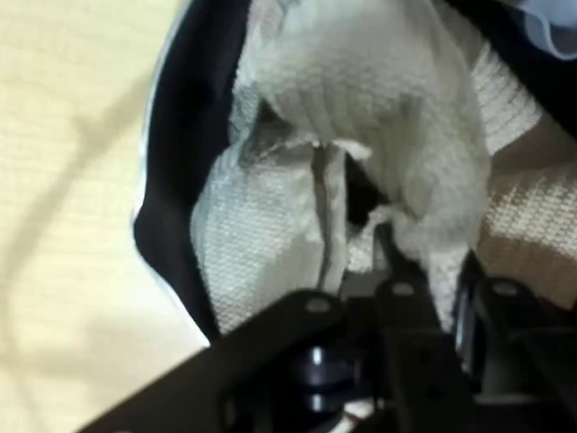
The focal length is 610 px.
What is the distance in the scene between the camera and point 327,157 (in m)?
0.171

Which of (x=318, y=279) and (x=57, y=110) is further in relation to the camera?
(x=57, y=110)

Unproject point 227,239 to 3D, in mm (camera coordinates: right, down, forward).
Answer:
(-18, 7, 177)

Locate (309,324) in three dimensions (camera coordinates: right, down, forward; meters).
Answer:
(0.004, 0.020, 0.115)

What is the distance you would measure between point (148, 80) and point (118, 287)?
0.103 meters

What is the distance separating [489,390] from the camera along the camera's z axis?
124 mm

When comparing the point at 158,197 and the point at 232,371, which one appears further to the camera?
the point at 158,197

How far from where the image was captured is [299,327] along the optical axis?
11.4 cm

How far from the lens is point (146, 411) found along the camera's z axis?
0.093 metres

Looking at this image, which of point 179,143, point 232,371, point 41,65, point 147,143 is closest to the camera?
point 232,371

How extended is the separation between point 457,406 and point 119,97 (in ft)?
0.722

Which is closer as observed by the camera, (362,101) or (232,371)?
(232,371)

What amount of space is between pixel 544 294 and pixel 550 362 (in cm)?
6.5

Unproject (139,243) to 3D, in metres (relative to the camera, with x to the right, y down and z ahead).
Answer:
(-0.046, 0.008, 0.191)

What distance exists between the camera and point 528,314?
11.8cm

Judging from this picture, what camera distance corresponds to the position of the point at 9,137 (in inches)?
10.77

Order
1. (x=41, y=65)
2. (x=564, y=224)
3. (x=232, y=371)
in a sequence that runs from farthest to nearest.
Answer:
(x=41, y=65), (x=564, y=224), (x=232, y=371)

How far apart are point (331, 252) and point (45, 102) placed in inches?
6.50

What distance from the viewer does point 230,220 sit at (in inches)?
6.96

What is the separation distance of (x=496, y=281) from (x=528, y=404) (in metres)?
0.039

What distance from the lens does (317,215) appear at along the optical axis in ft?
0.547

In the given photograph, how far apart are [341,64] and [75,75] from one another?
152 mm

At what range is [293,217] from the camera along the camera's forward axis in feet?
0.550
